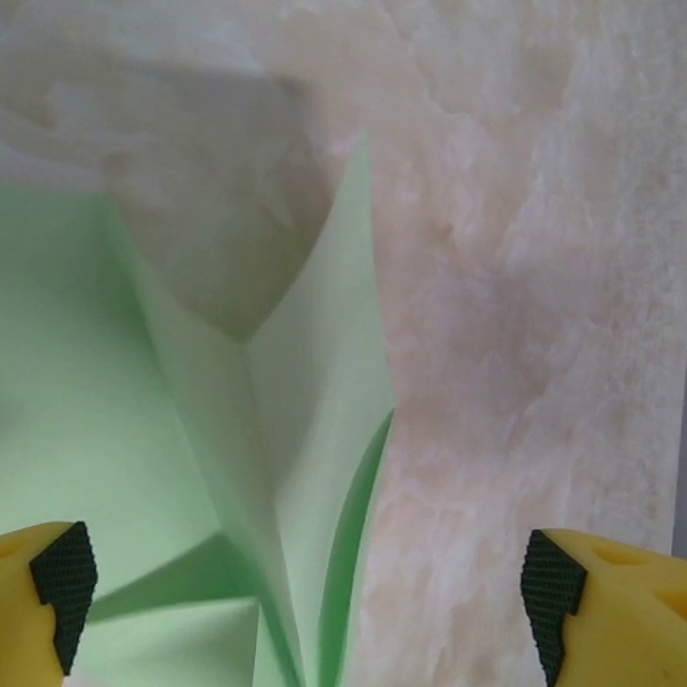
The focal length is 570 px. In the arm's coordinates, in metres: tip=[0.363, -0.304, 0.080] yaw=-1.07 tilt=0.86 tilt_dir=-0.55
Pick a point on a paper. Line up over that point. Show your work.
Paper: pixel (216, 458)
Where the gripper would land: (127, 474)
Error right in the image: about 0.026 m
Error up in the image: about -0.001 m
Image right, in the arm's axes = (cos(yaw), sin(yaw)) = (cos(-1.07), sin(-1.07)) = (0.480, -0.877)
Image up, in the arm's axes = (-sin(yaw), cos(yaw)) = (0.877, 0.480)
Move = error right * image right + error up * image up = 0.026 * (0.480, -0.877) + (-0.001) * (0.877, 0.480) = (0.012, -0.023) m
New position = tip + move = (0.363, -0.304) + (0.012, -0.023) = (0.375, -0.327) m
Distance to move = sqrt(0.012^2 + (-0.023)^2) = 0.026 m
Lined up before the move (within 0.02 m)? 0.026 >= 0.02, so no
